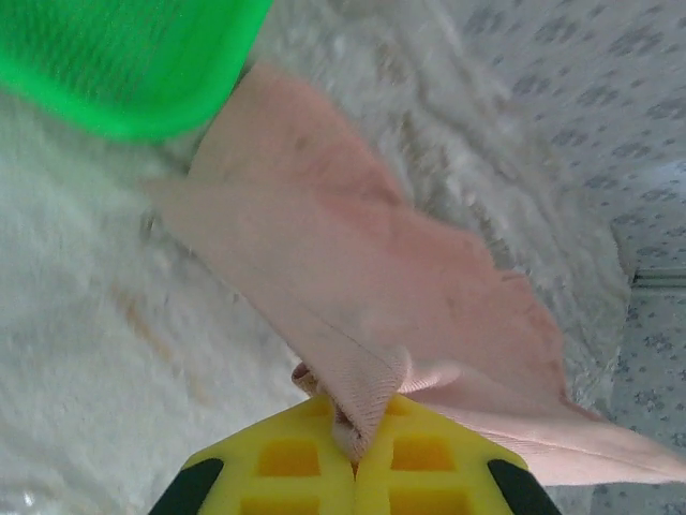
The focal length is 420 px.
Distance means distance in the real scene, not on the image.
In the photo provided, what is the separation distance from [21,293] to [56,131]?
0.375 feet

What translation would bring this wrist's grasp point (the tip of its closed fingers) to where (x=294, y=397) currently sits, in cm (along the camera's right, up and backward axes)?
(-5.1, -9.4, -29.7)

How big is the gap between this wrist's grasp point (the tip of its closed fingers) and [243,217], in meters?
0.266

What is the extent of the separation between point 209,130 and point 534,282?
501 mm

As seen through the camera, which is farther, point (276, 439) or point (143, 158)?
point (143, 158)

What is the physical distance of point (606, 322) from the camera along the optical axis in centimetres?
75.4

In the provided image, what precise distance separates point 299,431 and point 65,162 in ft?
1.017

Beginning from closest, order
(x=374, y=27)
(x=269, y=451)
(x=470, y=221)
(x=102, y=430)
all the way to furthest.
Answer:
1. (x=269, y=451)
2. (x=102, y=430)
3. (x=374, y=27)
4. (x=470, y=221)

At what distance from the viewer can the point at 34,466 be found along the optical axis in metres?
0.277

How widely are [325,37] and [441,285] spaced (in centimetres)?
28.7

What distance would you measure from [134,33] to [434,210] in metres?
0.348

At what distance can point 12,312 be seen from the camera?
0.274m

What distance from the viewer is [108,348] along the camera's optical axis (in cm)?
30.5

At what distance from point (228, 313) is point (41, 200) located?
6.20 inches

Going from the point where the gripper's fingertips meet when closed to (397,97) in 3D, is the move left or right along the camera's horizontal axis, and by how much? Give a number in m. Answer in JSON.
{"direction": "right", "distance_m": 0.055}

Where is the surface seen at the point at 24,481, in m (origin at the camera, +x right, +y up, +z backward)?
(-0.213, -0.147, -0.274)

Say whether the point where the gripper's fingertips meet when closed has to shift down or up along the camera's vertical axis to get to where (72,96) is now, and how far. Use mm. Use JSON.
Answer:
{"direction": "up", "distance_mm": 121}

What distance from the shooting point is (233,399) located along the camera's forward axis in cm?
35.7

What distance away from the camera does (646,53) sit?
0.487 m

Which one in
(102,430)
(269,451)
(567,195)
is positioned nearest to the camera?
(269,451)

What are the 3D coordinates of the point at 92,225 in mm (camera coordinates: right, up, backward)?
(-186, 23, -303)

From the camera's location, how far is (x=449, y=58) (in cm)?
53.8

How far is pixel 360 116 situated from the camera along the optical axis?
450mm

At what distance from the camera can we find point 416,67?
1.648 ft

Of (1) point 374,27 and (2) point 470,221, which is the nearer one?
(1) point 374,27

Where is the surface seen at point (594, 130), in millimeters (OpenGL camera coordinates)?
(361, 187, -611)

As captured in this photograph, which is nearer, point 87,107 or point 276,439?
point 276,439
